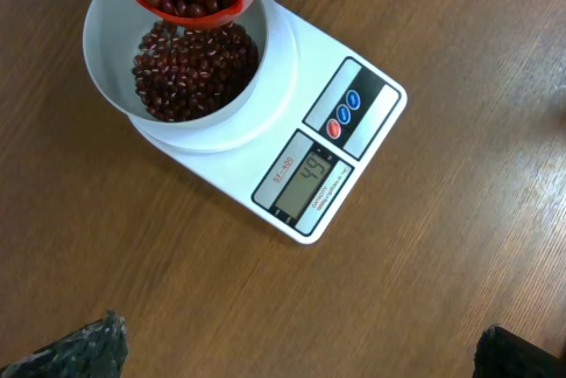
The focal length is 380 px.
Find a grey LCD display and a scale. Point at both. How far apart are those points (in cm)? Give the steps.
Grey LCD display: pixel (312, 170), depth ≈ 30.1 cm
Scale: pixel (304, 133), depth ≈ 30.1 cm
Offset across the image ≈ 3.0 cm
Depth offset = 30.1 - 30.1 = 0.0 cm
Distance = √(offset across the image² + depth offset²) = √(3.0² + 0.0²) = 3.0 cm
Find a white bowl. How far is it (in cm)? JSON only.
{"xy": [118, 22], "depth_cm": 26.3}
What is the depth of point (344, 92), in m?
0.306
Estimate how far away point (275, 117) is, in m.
0.295
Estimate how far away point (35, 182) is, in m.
0.319
